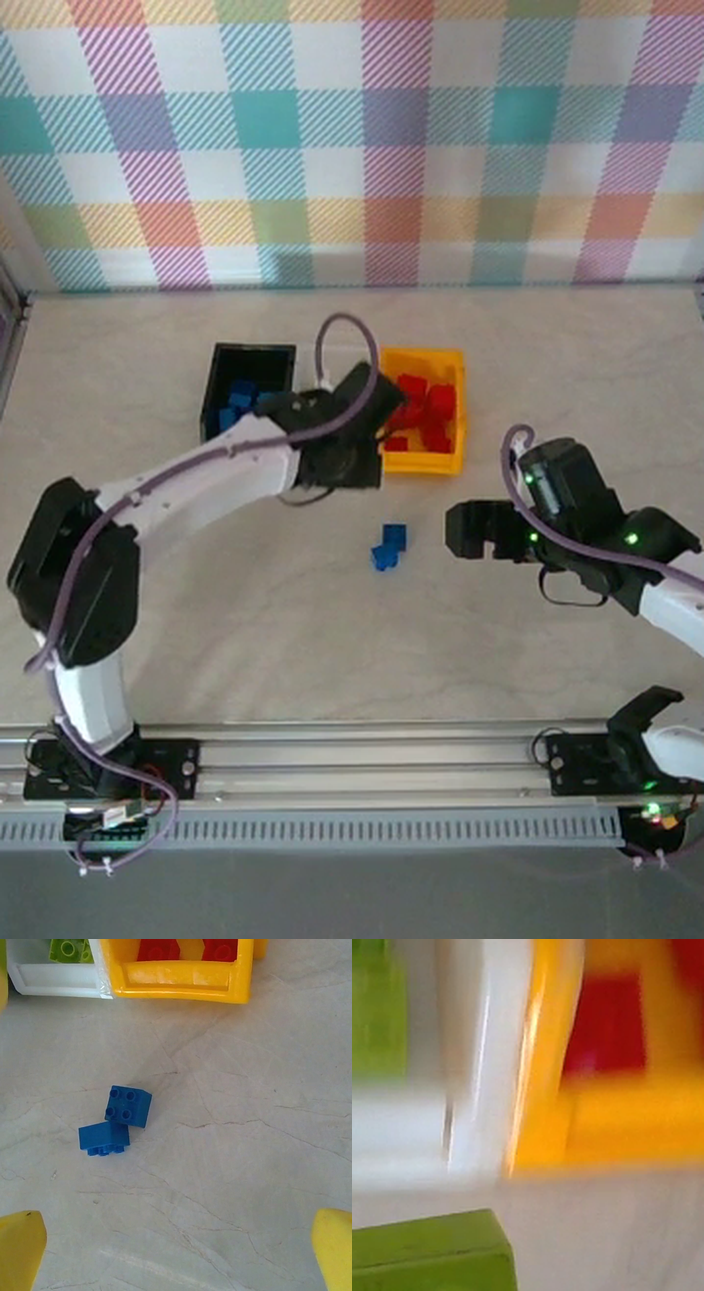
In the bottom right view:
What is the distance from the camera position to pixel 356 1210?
0.643ft

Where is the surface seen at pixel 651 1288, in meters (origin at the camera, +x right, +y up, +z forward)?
(0.040, -0.057, 0.214)

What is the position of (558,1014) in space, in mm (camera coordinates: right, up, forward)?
(6, 21, 146)

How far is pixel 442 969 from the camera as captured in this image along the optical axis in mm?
202

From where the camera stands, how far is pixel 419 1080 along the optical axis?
205 mm

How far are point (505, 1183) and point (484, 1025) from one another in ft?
0.25

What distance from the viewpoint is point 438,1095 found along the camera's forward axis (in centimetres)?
16.3

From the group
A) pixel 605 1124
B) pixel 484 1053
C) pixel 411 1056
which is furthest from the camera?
pixel 411 1056

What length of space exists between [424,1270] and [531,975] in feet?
0.27

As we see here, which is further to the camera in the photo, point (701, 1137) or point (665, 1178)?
point (665, 1178)

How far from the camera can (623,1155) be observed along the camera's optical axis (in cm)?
18.5

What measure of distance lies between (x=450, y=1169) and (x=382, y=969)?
0.217ft

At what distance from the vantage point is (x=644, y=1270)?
0.21 meters

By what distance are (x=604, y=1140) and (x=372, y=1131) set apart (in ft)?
0.21

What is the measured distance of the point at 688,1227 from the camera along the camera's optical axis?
0.22 metres

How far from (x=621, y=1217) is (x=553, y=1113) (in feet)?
0.21

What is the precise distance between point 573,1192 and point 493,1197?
2.6 cm

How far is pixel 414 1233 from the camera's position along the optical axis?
83 mm

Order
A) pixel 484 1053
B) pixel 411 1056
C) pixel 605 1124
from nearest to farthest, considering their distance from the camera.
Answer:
pixel 484 1053
pixel 605 1124
pixel 411 1056

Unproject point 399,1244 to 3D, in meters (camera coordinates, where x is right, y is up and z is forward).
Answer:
(-0.016, -0.016, 0.079)

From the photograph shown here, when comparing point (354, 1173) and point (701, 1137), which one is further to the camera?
point (701, 1137)

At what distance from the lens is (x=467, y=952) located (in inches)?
6.21
